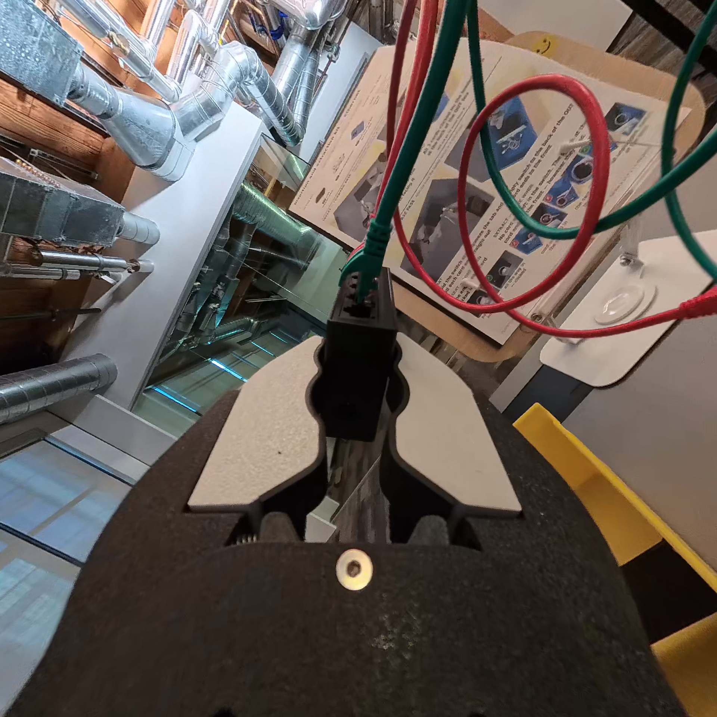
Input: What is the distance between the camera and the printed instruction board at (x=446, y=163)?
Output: 37.5 cm
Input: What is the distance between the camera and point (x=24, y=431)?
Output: 259.5 cm
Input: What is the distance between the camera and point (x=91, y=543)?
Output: 227.1 cm
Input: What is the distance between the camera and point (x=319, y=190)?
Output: 48.9 cm
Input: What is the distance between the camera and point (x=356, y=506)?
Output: 294.5 cm
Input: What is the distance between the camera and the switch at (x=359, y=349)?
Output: 10.5 cm
